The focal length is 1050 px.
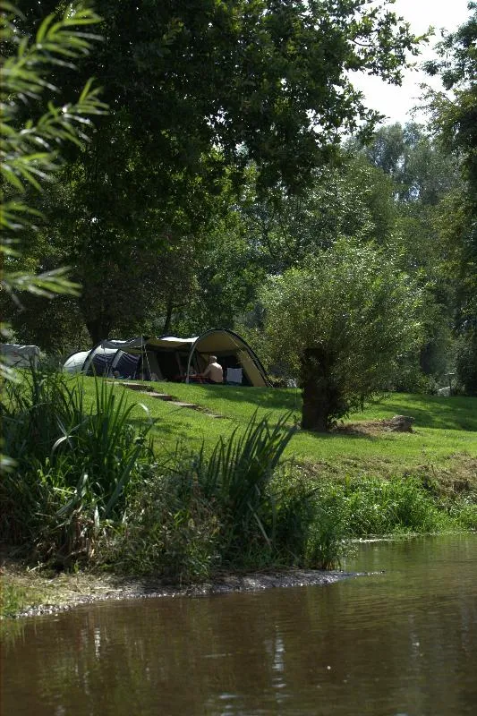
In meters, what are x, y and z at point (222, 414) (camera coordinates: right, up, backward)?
(-0.39, -1.37, -25.31)

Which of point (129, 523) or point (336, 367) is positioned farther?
point (336, 367)

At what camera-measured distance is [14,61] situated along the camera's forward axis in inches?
139

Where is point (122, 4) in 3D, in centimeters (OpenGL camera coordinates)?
(-180, 547, -1619)

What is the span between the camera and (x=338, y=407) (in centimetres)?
2402

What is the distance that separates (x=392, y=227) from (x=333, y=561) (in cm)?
4278

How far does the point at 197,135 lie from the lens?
53.9ft

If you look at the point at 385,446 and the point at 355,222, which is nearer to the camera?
the point at 385,446

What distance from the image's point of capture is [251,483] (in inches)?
425

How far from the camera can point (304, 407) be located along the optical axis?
2362cm

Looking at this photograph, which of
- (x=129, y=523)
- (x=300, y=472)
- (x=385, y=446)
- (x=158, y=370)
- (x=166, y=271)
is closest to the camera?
(x=129, y=523)

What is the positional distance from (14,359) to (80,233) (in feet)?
18.6

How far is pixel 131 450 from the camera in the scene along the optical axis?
35.5 ft

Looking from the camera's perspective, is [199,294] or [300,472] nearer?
[300,472]

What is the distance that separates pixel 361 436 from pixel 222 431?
400 cm

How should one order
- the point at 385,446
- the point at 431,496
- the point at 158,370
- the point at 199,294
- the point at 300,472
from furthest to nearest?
the point at 199,294 → the point at 158,370 → the point at 385,446 → the point at 431,496 → the point at 300,472

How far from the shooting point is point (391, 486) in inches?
643

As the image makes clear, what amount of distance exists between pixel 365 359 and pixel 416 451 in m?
3.17

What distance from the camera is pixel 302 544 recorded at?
436 inches

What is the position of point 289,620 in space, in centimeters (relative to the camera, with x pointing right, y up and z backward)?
(40, -205, -817)

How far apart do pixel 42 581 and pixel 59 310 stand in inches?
1485

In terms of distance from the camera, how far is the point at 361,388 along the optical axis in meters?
23.5

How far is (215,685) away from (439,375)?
6665cm
